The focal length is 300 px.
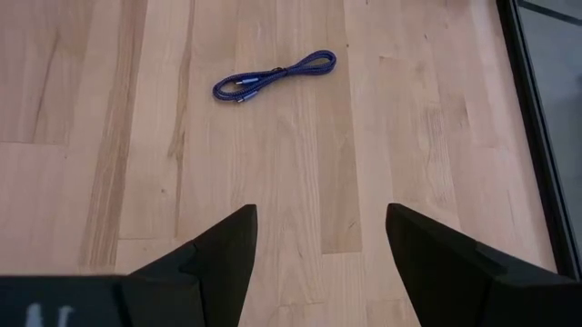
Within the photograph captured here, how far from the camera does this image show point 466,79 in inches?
16.95

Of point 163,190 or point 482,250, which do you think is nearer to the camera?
point 482,250

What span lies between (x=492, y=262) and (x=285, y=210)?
0.242 m

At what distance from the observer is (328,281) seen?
0.966 ft

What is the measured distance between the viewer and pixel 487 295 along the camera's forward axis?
0.191ft

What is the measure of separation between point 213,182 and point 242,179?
0.028 m

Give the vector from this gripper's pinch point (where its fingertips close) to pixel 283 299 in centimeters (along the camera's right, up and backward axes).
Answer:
(-2.0, -10.6, -16.8)

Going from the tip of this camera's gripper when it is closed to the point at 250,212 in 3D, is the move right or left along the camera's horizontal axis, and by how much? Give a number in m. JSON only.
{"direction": "left", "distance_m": 0.025}

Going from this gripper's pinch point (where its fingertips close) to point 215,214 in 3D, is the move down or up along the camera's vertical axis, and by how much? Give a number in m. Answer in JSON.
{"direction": "down", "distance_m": 0.027}

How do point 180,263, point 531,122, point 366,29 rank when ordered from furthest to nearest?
point 531,122
point 366,29
point 180,263

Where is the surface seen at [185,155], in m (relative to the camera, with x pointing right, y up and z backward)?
(-0.102, 0.010, -0.283)

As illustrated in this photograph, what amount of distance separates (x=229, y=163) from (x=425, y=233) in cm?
23.6

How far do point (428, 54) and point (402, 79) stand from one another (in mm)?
70

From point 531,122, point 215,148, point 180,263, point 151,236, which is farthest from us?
point 531,122

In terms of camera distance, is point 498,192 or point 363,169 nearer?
point 363,169

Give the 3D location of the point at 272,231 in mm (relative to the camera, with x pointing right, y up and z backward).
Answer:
(-20, -64, -290)

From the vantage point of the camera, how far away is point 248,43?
33.3 cm

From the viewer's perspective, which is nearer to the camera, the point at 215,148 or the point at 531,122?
the point at 215,148

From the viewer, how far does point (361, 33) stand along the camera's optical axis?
0.389 m

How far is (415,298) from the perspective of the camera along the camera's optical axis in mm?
87

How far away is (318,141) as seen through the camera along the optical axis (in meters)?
0.330

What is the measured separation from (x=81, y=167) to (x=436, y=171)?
14.99 inches

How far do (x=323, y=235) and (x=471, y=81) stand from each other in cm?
33.0

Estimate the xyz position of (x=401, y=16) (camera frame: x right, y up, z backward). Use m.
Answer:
(0.155, 0.213, -0.421)

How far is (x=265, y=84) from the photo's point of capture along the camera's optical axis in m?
0.319

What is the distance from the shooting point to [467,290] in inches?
2.52

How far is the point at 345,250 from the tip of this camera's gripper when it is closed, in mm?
215
